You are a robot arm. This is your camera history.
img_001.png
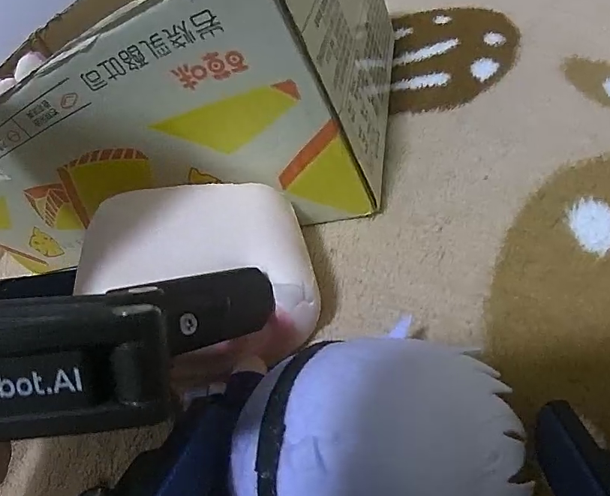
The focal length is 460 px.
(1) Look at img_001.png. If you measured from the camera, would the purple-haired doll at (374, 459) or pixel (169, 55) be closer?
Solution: the purple-haired doll at (374, 459)
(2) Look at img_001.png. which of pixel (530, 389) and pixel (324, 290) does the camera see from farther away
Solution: pixel (324, 290)
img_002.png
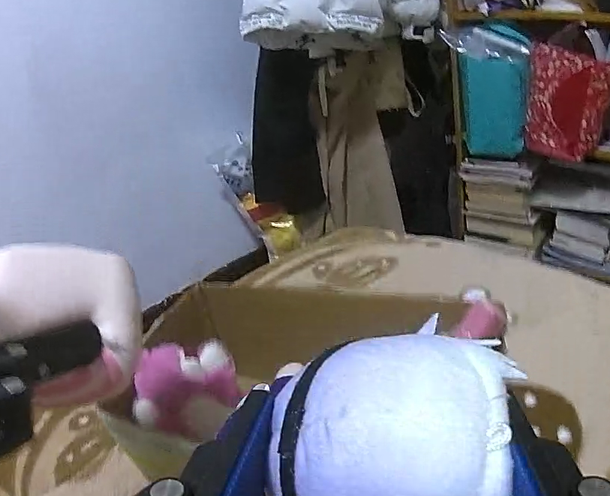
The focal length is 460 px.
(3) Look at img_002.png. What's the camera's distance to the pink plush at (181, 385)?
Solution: 28.5 cm
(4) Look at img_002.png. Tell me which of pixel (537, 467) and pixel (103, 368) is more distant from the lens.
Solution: pixel (103, 368)
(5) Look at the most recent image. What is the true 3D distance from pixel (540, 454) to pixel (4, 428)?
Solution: 13.7 cm
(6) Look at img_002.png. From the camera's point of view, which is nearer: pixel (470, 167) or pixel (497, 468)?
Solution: pixel (497, 468)
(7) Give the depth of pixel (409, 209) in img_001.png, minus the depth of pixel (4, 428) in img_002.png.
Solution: 6.8 cm
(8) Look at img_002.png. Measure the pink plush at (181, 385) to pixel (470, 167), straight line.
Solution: 99.8 cm
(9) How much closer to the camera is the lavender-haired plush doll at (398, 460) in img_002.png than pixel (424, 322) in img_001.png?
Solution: 5.3 cm
